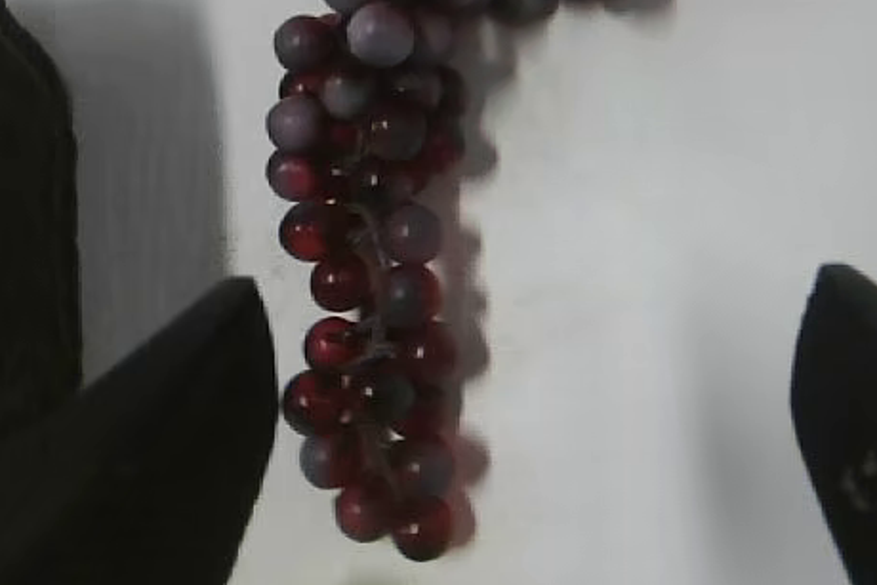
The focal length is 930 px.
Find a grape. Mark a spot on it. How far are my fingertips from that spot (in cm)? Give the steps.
Where the fingertips would meet: at (538, 352), depth ≈ 12.1 cm
Grape: at (380, 33), depth ≈ 24.3 cm
Forward = object depth - fingertip depth = 24.3 - 12.1 = 12.2 cm
Right of the fingertips ≈ -4.2 cm
Down from the fingertips ≈ -5.7 cm
Total distance = √(forward² + right² + down²) = √(12.2² + (-4.2)² + (-5.7)²) = 14.1 cm
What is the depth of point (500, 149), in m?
0.286
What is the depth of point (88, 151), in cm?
31.4
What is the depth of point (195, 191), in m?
0.303
